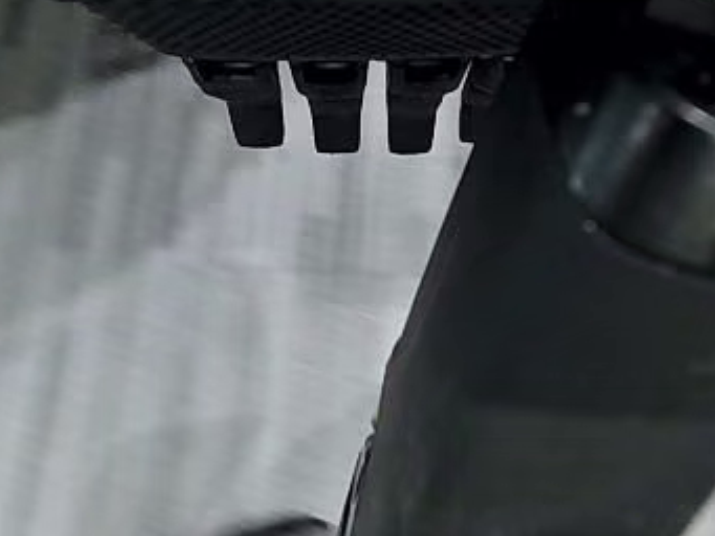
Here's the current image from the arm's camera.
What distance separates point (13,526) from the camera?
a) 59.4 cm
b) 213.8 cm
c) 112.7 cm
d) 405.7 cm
a) 59.4 cm
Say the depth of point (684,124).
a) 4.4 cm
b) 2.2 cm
a) 4.4 cm
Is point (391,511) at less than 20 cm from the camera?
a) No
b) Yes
b) Yes
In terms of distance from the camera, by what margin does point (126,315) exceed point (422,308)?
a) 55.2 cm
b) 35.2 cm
a) 55.2 cm
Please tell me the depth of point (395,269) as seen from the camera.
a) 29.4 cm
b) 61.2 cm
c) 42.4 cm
b) 61.2 cm
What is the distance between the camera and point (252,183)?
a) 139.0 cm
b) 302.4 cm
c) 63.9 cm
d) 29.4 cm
c) 63.9 cm
